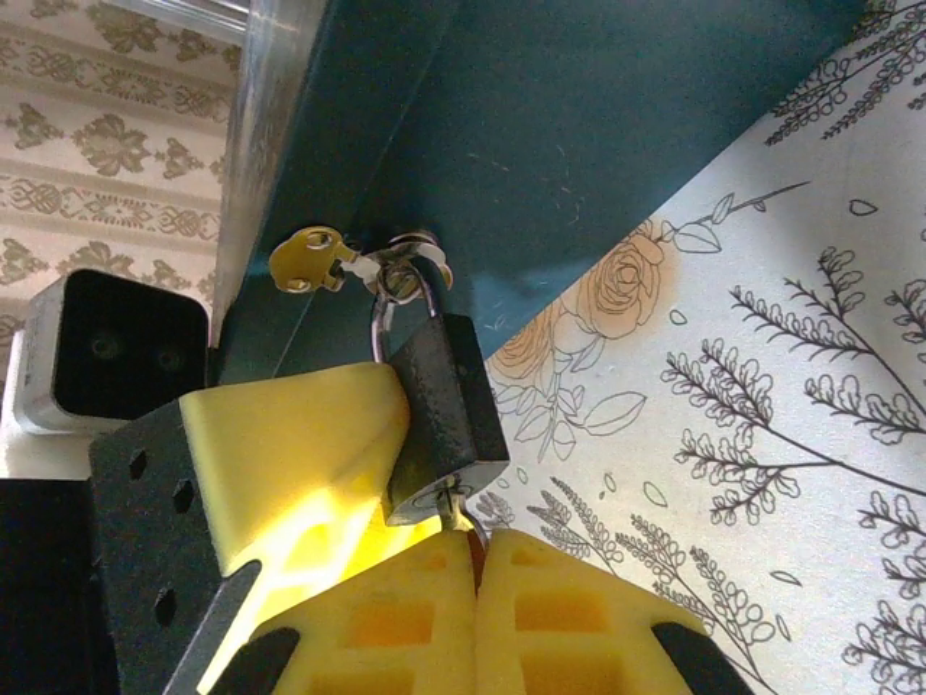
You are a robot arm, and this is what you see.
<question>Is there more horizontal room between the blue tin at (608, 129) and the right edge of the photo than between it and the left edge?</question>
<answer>No.</answer>
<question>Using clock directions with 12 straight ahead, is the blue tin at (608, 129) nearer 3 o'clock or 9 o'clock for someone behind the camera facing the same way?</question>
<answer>3 o'clock.</answer>
